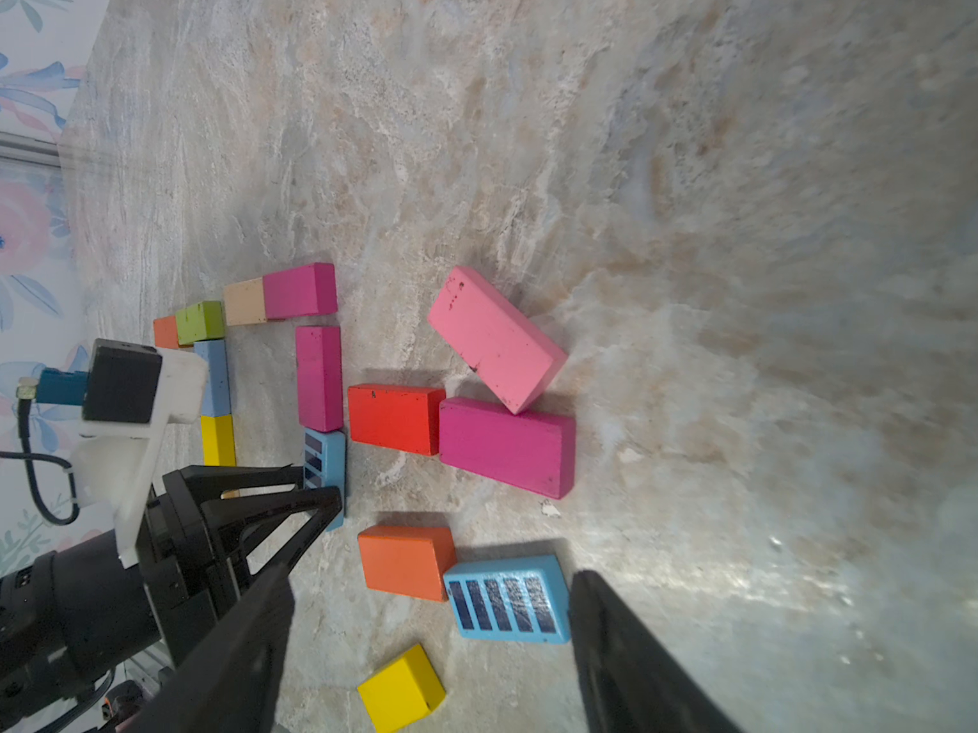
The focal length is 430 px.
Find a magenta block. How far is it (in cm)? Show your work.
Position in the image: (513, 449)
Endpoints: (439, 435), (575, 460)
Size in pixels = √((575 - 439)² + (460 - 435)²) = 138 px
Real size ≈ 6.3 cm
Distance from the camera = focal length · real size / size in pixels = 430 · 6.3 / 138 = 19.6 cm
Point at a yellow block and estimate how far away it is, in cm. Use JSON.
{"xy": [402, 694], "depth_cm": 24.1}
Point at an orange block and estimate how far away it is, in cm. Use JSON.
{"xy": [407, 555], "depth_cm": 22.9}
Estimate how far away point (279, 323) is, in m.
0.32
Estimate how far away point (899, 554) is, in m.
0.12
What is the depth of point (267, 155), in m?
0.31
